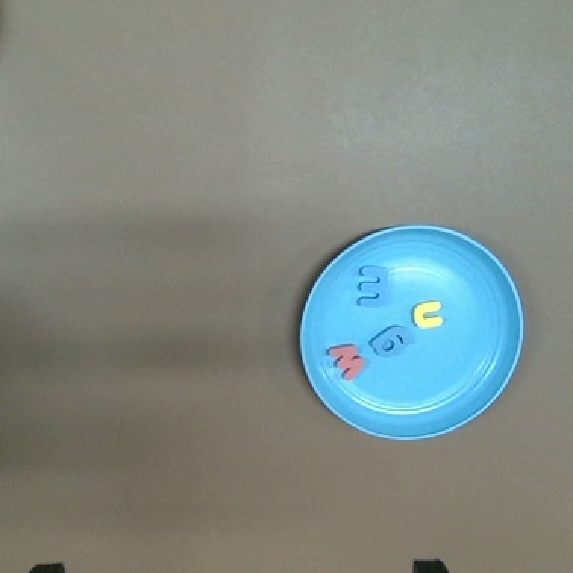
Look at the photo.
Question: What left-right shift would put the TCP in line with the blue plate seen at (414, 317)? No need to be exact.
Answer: right 14 centimeters

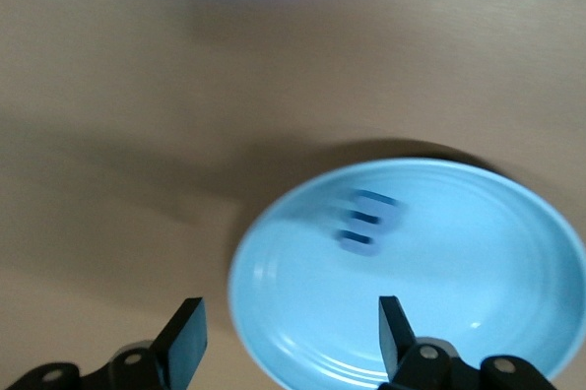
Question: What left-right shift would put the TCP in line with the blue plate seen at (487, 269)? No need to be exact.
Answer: right 11 centimeters

